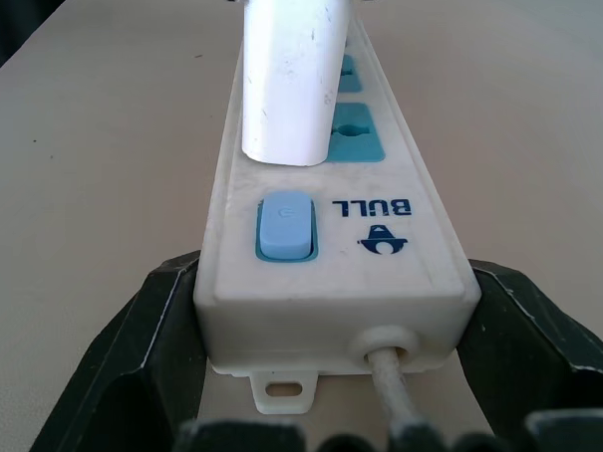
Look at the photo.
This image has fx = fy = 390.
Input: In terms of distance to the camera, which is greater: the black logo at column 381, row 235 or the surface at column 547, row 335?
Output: black logo at column 381, row 235
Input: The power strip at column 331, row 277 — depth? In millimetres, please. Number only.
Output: 76
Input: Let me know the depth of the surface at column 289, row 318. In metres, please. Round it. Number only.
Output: 0.07
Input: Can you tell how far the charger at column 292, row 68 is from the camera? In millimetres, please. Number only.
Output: 83
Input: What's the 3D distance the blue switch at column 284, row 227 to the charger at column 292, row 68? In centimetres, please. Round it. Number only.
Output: 3
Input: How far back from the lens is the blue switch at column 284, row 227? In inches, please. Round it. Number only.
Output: 3
